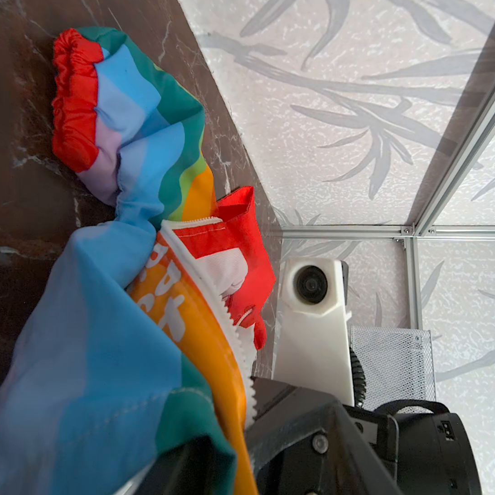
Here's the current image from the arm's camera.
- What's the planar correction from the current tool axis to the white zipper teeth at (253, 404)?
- You'd move 0.5 centimeters left and 2.6 centimeters down.
